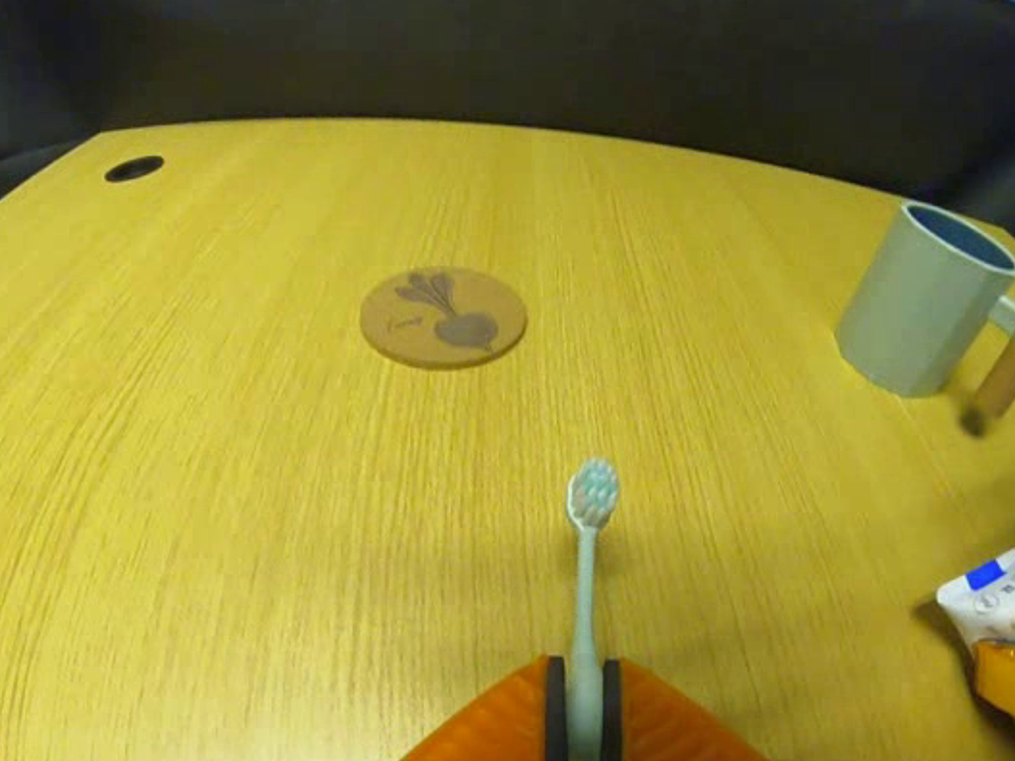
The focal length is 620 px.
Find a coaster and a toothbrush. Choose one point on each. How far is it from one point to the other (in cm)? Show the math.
Coaster: at (443, 318), depth ≈ 27.4 cm
Toothbrush: at (588, 557), depth ≈ 17.0 cm
Gap in the image plane ≈ 11.7 cm
Depth gap = 27.4 − 17.0 = 10.4 cm
Total distance = √(gap in the image plane² + depth gap²) = √(11.7² + 10.4²) = 15.7 cm
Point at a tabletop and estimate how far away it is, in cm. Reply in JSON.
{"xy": [133, 521], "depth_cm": 16.7}
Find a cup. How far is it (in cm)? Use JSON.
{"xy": [919, 324], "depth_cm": 27.2}
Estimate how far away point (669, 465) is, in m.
0.235
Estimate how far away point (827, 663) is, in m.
0.178
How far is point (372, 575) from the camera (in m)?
0.177
